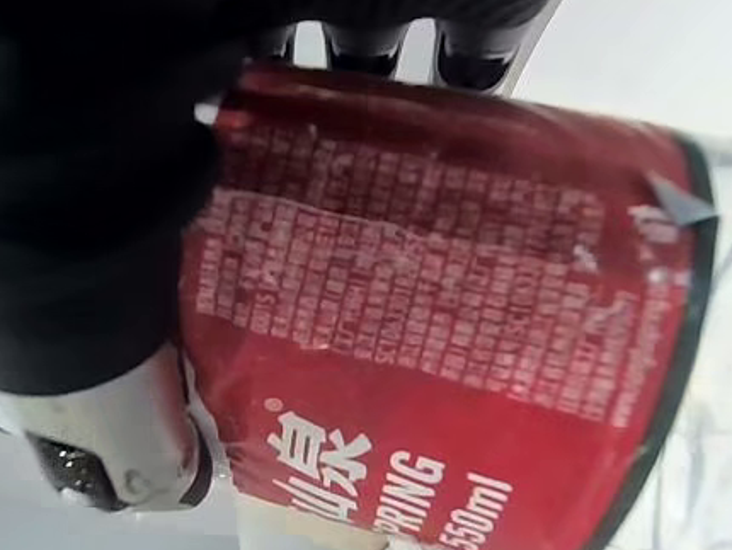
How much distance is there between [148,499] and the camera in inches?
3.19

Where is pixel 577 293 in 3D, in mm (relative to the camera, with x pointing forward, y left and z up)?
(76, -29, -3)

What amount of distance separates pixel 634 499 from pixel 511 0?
0.074 m

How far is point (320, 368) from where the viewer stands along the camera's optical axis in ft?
0.263

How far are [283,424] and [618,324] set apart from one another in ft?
0.171

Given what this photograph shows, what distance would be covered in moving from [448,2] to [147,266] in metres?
0.052

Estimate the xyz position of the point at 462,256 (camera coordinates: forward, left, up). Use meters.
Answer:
(0.077, -0.014, 0.003)

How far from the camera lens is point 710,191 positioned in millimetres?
79

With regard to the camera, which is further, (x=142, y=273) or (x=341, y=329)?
(x=341, y=329)

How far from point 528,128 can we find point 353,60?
5.5 cm

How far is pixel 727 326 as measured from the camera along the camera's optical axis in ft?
0.248

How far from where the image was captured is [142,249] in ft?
0.182

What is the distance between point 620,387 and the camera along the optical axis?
0.077 m

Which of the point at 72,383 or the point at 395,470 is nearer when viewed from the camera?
the point at 72,383

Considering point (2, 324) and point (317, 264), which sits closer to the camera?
point (2, 324)

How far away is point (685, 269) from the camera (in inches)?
2.96

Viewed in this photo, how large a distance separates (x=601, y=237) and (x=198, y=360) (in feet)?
0.204

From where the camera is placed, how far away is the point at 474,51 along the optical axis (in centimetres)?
11.6

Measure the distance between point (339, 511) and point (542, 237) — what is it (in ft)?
0.191

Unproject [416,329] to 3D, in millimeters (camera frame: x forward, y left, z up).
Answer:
(78, -7, -8)

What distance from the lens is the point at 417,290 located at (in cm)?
7.8
